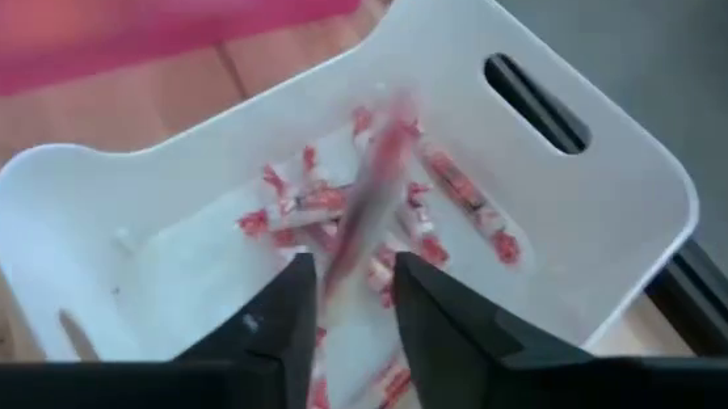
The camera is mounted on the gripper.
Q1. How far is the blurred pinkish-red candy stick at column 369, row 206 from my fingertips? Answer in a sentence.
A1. Distance from the claw tips to the blurred pinkish-red candy stick at column 369, row 206 is estimated at 0.10m.

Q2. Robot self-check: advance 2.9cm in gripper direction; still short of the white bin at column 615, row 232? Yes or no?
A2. Yes

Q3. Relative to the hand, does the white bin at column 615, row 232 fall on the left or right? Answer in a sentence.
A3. The side of the gripper that the white bin at column 615, row 232 is on is the right.

